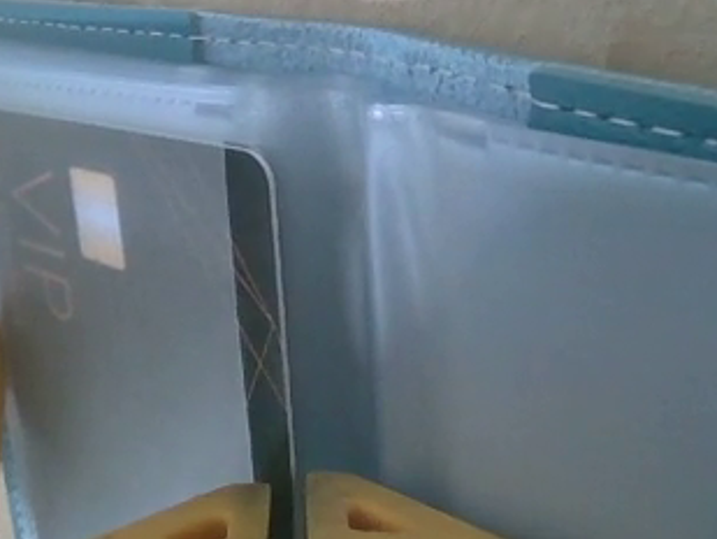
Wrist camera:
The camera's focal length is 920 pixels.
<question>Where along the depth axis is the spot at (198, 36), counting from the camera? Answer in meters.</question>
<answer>0.097 m.</answer>
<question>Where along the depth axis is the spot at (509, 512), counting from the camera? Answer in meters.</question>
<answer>0.086 m.</answer>
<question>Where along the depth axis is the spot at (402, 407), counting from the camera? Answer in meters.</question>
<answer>0.090 m.</answer>
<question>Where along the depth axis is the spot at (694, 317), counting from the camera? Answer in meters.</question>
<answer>0.069 m.</answer>
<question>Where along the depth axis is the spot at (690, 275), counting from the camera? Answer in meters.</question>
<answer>0.069 m.</answer>
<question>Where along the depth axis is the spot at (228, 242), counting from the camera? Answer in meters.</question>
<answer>0.092 m.</answer>
